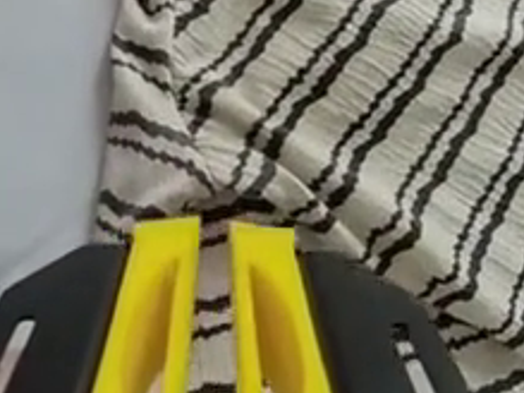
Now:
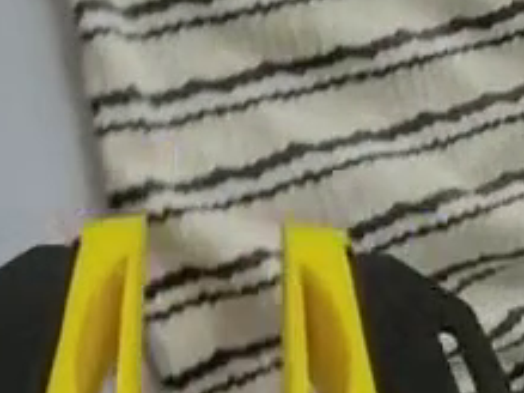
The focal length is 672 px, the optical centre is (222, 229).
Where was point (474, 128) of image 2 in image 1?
out of view
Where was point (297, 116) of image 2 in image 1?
out of view
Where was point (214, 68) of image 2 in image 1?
out of view
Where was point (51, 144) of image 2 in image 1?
out of view
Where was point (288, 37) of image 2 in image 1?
out of view
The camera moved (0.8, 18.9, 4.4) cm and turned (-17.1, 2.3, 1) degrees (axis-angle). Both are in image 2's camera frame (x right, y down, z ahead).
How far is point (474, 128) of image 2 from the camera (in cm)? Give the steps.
Match in image 1: out of view, so can't triangulate
Estimated depth: about 23.2 cm
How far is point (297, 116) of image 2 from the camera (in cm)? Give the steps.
Match in image 1: out of view, so can't triangulate
Estimated depth: about 22.4 cm
